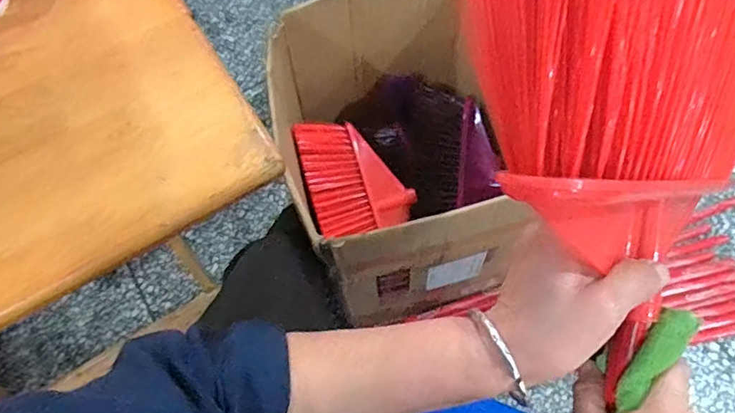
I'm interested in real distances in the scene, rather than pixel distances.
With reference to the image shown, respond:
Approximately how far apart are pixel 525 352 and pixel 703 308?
93.5cm

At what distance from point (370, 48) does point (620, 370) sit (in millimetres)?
735

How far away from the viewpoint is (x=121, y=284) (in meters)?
1.11

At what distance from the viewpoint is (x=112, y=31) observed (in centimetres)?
49.3

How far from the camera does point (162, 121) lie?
1.524 feet

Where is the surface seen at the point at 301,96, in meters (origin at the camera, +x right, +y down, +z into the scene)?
(-0.117, -0.196, 0.939)

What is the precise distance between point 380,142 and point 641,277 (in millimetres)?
734

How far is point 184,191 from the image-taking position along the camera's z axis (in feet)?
1.42

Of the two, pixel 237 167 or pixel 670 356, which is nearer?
pixel 670 356

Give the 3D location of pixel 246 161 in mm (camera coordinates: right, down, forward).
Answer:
(-103, -38, 447)

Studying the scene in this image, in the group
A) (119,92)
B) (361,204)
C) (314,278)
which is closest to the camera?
(119,92)

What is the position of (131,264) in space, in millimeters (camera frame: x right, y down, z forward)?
(-498, 123, 1106)

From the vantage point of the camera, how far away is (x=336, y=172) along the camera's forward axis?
902 mm

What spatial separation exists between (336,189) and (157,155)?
0.47 m

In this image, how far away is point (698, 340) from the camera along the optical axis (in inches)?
39.57

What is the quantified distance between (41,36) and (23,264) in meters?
0.22

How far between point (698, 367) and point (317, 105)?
0.88 metres

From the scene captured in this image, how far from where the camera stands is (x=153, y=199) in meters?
0.43

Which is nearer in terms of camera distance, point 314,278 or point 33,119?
point 33,119

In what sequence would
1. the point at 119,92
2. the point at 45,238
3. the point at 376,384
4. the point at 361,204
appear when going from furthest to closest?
the point at 361,204 → the point at 119,92 → the point at 45,238 → the point at 376,384

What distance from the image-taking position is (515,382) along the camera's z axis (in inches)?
10.61

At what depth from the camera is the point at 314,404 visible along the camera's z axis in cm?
28.7

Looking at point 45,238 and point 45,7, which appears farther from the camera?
point 45,7
